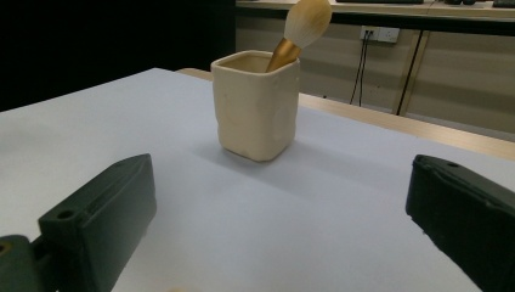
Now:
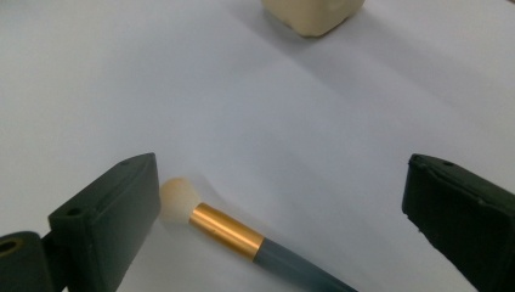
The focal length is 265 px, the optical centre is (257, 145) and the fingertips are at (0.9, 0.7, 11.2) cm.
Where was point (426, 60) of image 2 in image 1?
[351, 164]
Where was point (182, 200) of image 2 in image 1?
out of view
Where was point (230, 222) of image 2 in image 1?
out of view
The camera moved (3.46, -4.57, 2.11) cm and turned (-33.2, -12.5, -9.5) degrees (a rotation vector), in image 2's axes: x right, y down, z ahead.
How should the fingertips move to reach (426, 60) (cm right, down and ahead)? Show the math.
Match in image 1: (351, 164)
Lens distortion: small
With the camera's turn undone = (351, 164) rotated by (33.2, 12.5, 9.5) degrees = (451, 17)
Disparity in y = 17 - 60 = -43 px
Pixels from centre = 17 - 145 = -128 px
Depth = (focal length * move down - pixels from centre * move ahead) / disparity = (265 * (-4.57) - (-128) * 2.11) / (-43) = (-1211.05 - (-270.08)) / (-43) = -940.97 / (-43) = 21.9 cm
Right of the camera: about 14.2 cm
Down from the camera: about -7.1 cm
Offset = (right, down, depth) - fingertips = (14.2, -7.1, 21.9) - (0.9, 0.7, 11.2) = (13.3, -7.8, 10.7) cm
Between the fingers? no
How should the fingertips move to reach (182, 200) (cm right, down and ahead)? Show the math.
Match in image 1: out of view, so can't triangulate
Depth by eye: about 16.3 cm
Right of the camera = (x - centre x) * depth / focal length = (182 - 257) * 16.3 / 265 = -4.6 cm
Down from the camera = (y - centre y) * depth / focal length = (200 - 145) * 16.3 / 265 = 3.4 cm
Offset = (right, down, depth) - fingertips = (-4.6, 3.4, 16.3) - (0.9, 0.7, 11.2) = (-5.5, 2.7, 5.1) cm
Between the fingers? no
